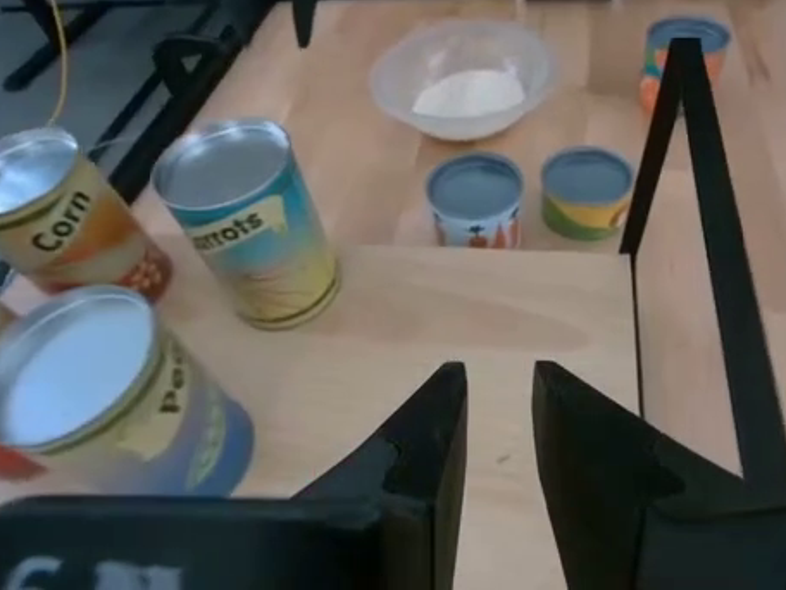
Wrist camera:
What is the real-world size of the blue-and-yellow can at (x=226, y=176) at its longest (cm)? Answer: 11.6 cm, roughly.
How much is the width of the blue-and-yellow can at (x=226, y=176) (cm)? Answer: My estimate is 5.9 cm.
How far does the orange can at (x=28, y=192) sit from the blue-and-yellow can at (x=226, y=176) (cm)? Answer: They're about 10.0 cm apart.
